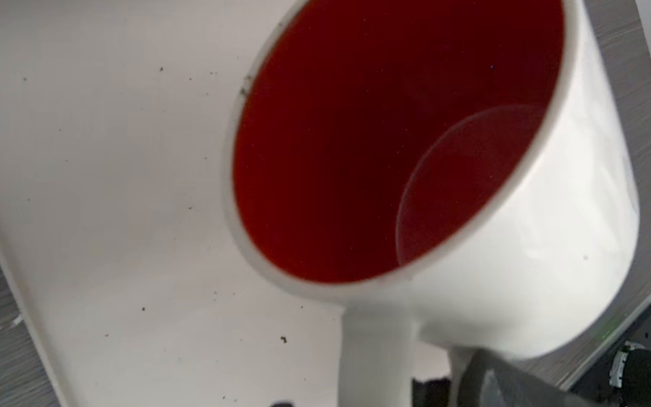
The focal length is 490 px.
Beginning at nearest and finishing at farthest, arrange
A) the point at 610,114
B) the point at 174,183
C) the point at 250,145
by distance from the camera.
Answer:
1. the point at 610,114
2. the point at 250,145
3. the point at 174,183

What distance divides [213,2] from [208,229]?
0.474ft

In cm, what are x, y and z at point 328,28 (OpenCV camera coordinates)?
(0.2, -4.0, 11.7)

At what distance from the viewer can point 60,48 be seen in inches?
12.23

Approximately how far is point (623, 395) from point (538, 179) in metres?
0.538

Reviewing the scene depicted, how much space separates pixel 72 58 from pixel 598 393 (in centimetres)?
54.1

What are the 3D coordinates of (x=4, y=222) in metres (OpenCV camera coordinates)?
(-0.164, 0.007, 0.299)

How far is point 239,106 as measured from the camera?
11.2 centimetres

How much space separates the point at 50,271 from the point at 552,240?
29.5 centimetres

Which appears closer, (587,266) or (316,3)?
(587,266)

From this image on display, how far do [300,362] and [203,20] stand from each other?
0.230 metres

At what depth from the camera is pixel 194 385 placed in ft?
1.101

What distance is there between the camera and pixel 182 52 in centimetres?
33.7

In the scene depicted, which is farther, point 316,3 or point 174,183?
point 174,183

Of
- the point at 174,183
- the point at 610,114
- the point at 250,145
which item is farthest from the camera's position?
the point at 174,183

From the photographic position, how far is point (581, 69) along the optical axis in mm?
68

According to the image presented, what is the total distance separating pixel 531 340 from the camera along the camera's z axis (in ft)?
0.335

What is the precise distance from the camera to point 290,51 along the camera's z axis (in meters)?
0.115

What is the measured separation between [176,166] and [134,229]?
4.2 cm

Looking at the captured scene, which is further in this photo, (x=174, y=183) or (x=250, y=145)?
(x=174, y=183)

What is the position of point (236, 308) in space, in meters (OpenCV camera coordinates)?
(-0.054, 0.062, 0.346)

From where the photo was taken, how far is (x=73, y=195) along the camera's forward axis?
1.024 feet

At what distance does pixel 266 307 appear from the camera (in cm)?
35.5
